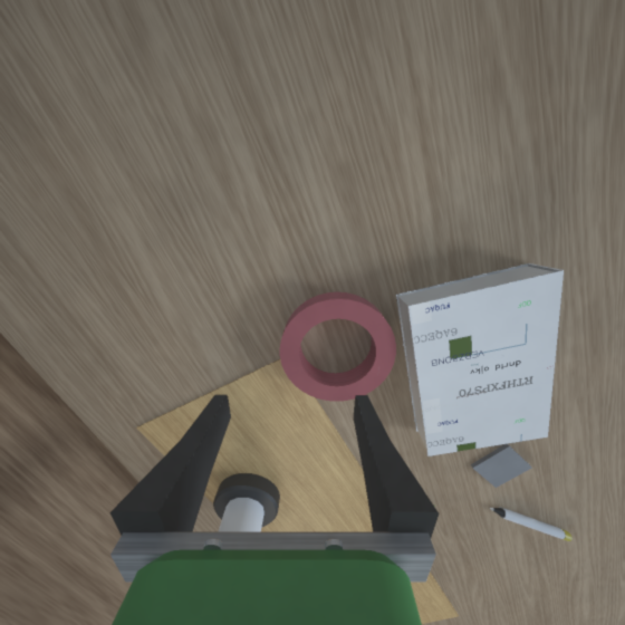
the tile horizontal side vs hand: right
forward gap from the gripper tips along the gripper's pointing direction to the book: 9 cm
TCP-closest the roll of tape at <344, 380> or pixel <109, 178>: the roll of tape
jaw tips to the tile forward along the tool axis: 11 cm
